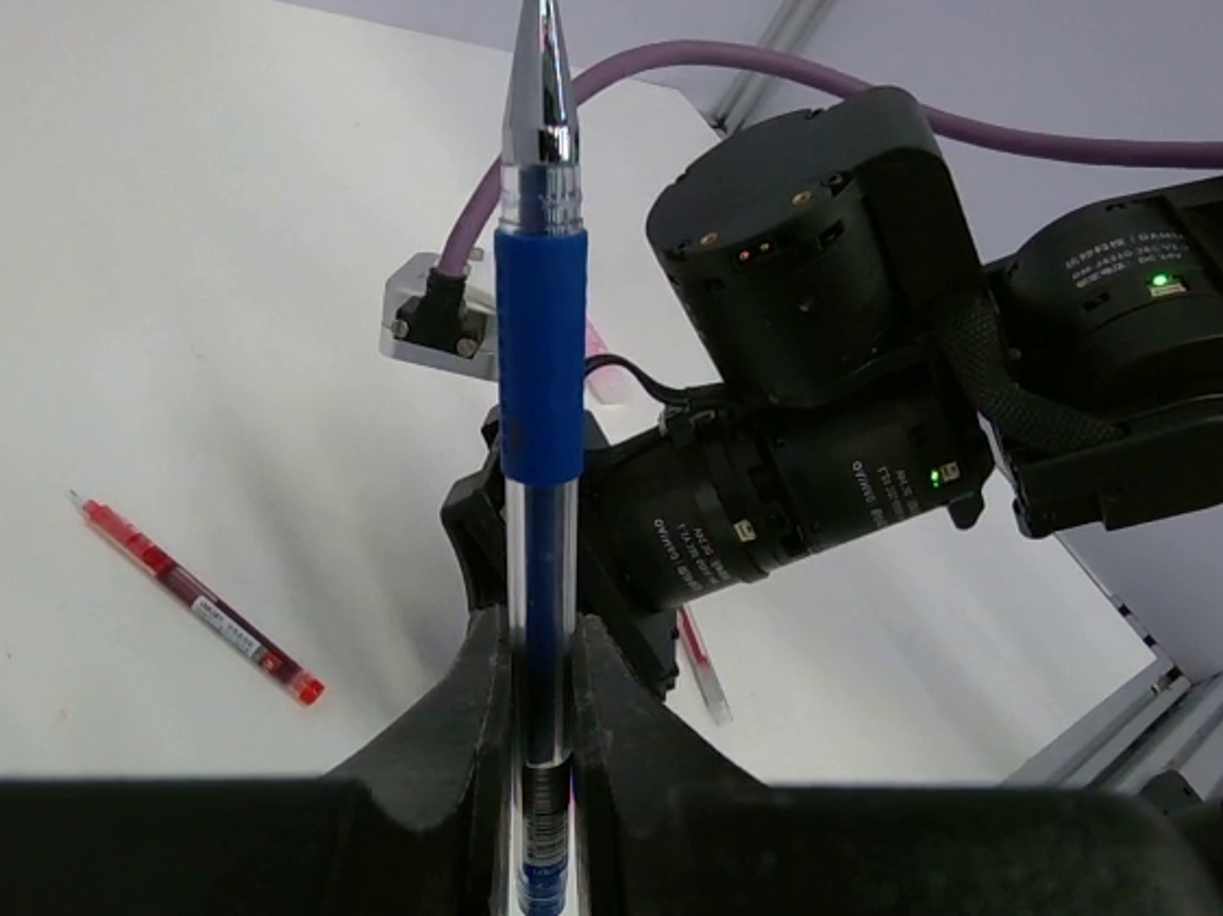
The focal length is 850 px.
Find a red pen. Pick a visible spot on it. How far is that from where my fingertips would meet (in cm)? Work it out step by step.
Where the fingertips would meet: pixel (551, 640), depth ≈ 14.9 cm
Red pen: pixel (242, 636), depth ≈ 31.6 cm
Ahead = object depth − fingertip depth = 31.6 − 14.9 = 16.7 cm
Right of the fingertips ≈ -11.8 cm
Down from the fingertips ≈ 2.0 cm
Straight-line distance = √(ahead² + right² + down²) = √(16.7² + (-11.8)² + 2.0²) = 20.5 cm
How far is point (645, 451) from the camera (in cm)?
26.4
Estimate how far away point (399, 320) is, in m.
0.240
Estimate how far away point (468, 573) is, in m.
0.259
